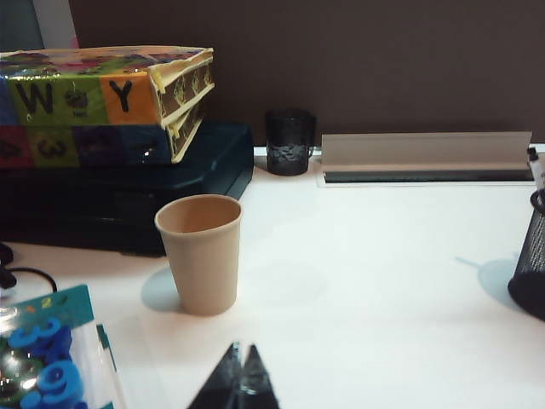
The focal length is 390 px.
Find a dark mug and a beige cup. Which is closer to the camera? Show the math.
Dark mug: pixel (289, 141), depth ≈ 64.1 cm
Beige cup: pixel (201, 253), depth ≈ 31.9 cm
Depths: 31.9 < 64.1
Answer: beige cup
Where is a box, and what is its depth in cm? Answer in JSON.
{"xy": [102, 106], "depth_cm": 40.4}
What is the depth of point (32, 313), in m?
0.299
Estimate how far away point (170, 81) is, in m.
0.427
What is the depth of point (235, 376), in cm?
8.7
